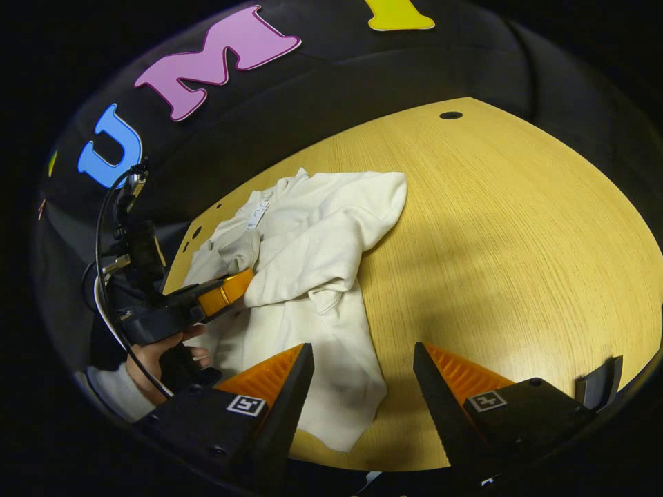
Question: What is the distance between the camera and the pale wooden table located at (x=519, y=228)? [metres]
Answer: 0.179 m

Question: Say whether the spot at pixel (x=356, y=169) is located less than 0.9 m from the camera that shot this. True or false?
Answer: true

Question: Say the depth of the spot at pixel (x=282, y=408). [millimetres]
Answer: 70 mm

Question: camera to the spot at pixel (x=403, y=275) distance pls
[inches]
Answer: 8.8 in

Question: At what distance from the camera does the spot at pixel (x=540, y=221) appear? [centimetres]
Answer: 16.5 cm

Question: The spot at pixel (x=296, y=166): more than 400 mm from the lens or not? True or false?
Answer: true

